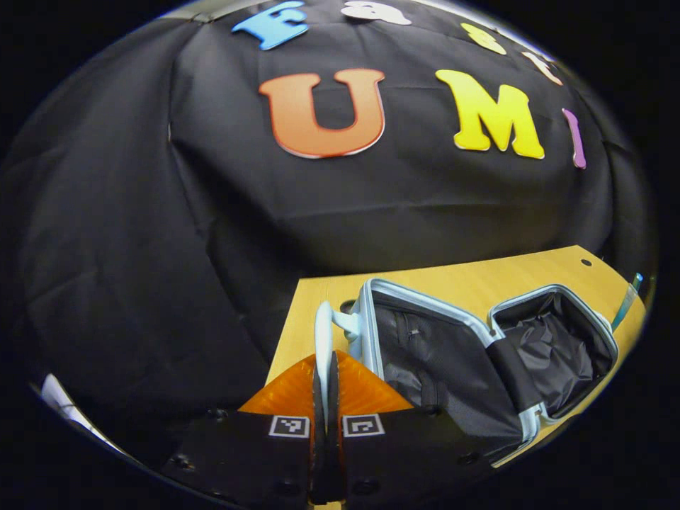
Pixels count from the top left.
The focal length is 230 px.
**Question:** The spot at (336,160) closer than the open suitcase seen at (479,355)?
1) No
2) Yes
**Answer:** 1

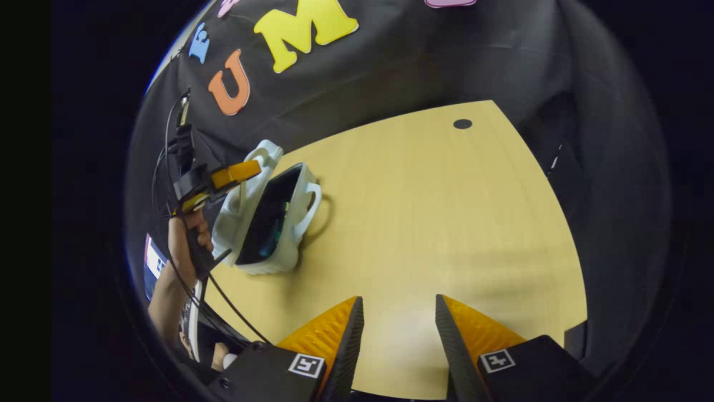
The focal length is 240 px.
**Question:** The wooden table seen at (424,217) closer than the spot at (399,155)?
1) Yes
2) No
**Answer:** 1

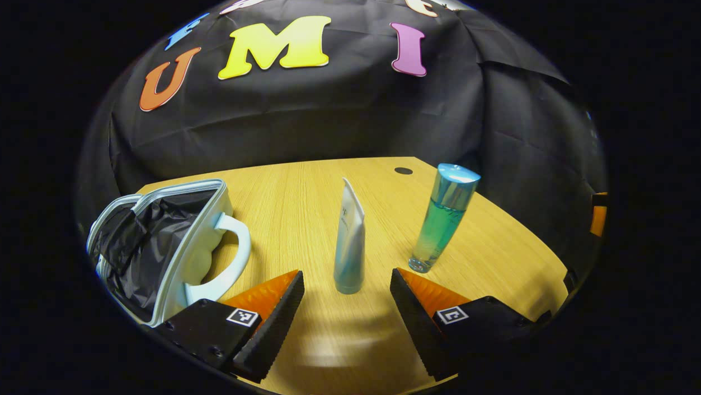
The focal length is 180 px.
**Question:** The light wooden table seen at (306,196) closer than the spot at (358,71)?
1) No
2) Yes
**Answer:** 2

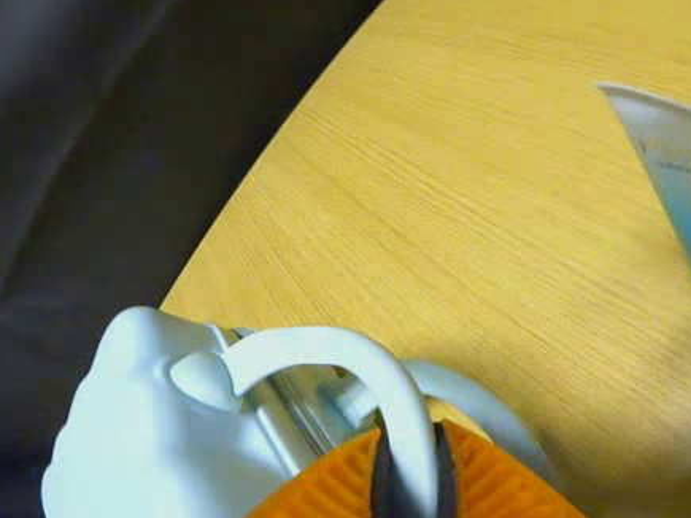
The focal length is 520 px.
**Question:** The spot at (647,258) closer than the spot at (490,115)?
1) No
2) Yes
**Answer:** 2

